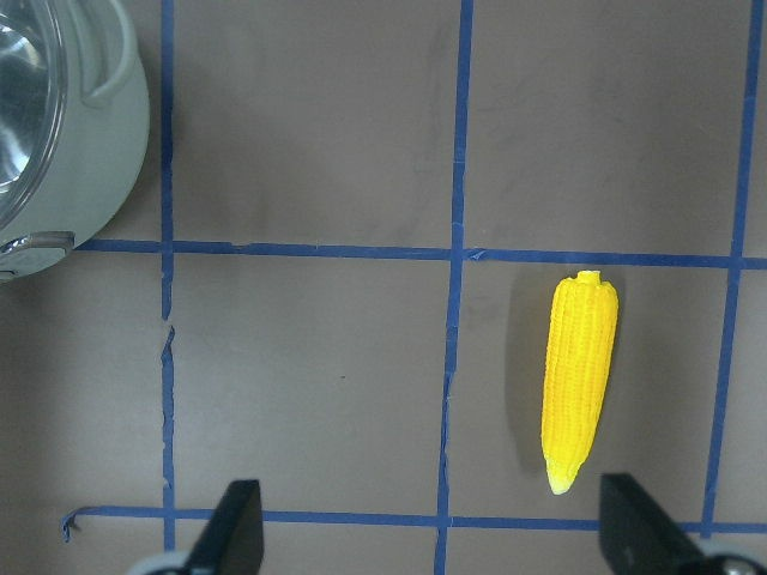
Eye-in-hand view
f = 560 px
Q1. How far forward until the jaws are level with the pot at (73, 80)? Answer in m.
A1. 0.184

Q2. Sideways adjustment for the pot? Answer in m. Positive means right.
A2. -0.199

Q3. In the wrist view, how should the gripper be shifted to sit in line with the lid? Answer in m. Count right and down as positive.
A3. (-0.282, -0.178)

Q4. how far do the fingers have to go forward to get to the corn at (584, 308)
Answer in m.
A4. 0.276

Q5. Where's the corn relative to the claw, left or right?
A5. right

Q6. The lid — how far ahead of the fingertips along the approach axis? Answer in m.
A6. 0.275

